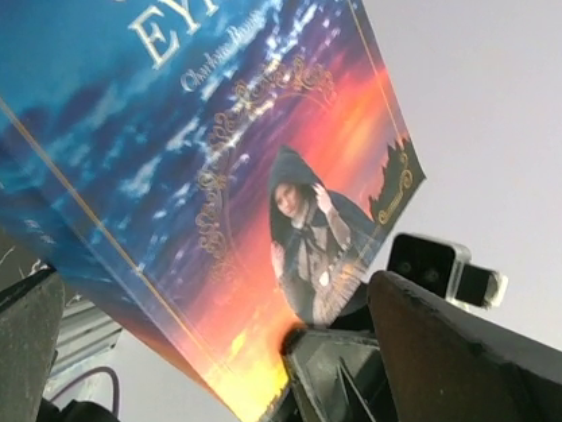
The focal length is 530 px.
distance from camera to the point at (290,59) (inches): 6
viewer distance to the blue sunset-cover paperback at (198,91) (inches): 5
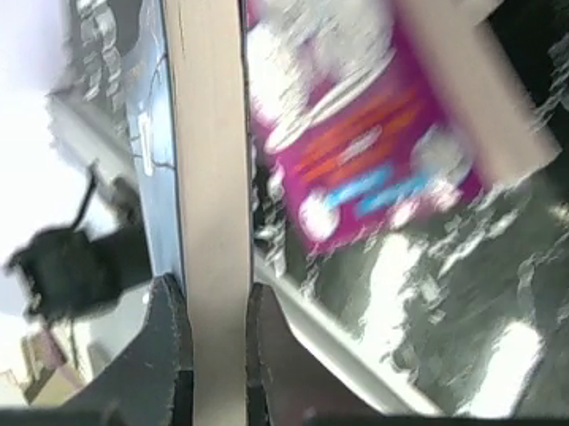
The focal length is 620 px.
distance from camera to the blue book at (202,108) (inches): 5
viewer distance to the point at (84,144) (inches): 29
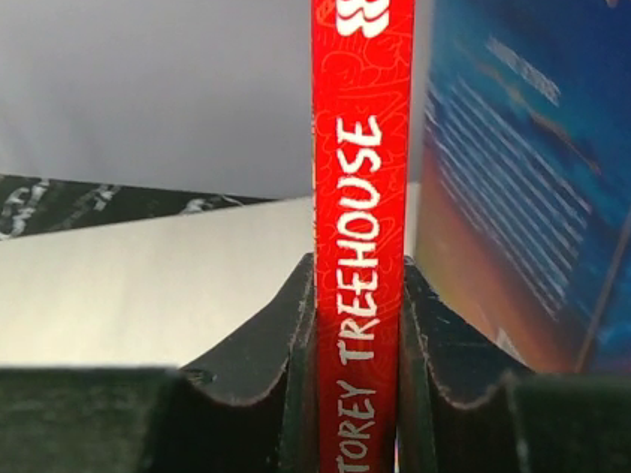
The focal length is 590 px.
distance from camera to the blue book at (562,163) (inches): 7
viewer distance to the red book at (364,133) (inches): 4
